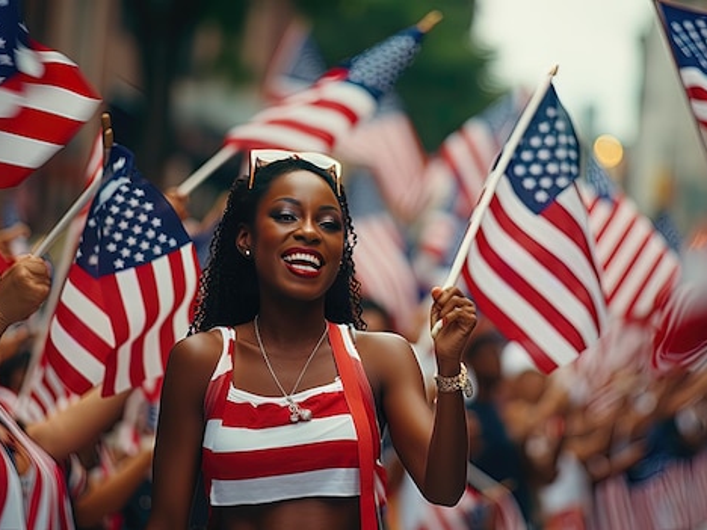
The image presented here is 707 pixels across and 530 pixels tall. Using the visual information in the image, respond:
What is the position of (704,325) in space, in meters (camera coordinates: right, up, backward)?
(1.01, -0.17, -4.94)

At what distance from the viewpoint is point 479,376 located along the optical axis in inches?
418

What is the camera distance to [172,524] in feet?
16.9

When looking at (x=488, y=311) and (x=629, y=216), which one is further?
(x=629, y=216)

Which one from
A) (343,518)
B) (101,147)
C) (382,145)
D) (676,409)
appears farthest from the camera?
(382,145)

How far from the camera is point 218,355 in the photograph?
205 inches

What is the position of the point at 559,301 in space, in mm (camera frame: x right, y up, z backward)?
(953, -168, -7958)

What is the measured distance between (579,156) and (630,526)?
5.87 m

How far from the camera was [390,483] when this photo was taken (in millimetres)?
9842

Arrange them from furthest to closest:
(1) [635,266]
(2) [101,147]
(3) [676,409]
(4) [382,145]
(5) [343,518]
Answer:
(4) [382,145], (3) [676,409], (1) [635,266], (2) [101,147], (5) [343,518]

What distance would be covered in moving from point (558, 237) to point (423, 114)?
3693 centimetres

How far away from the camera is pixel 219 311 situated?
5524mm

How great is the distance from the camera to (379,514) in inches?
203

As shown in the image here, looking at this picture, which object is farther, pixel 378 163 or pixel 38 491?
pixel 378 163

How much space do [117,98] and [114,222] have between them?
27814 mm

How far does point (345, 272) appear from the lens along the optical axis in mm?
5579

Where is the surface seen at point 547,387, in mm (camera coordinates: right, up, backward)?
(1533, -966, -13594)

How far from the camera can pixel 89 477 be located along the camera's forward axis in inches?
304

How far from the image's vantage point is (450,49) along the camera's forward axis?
149 ft

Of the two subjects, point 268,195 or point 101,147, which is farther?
point 101,147

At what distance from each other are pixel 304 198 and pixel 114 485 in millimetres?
2083

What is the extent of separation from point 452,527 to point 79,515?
4146 millimetres

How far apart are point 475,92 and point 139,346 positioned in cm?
3938
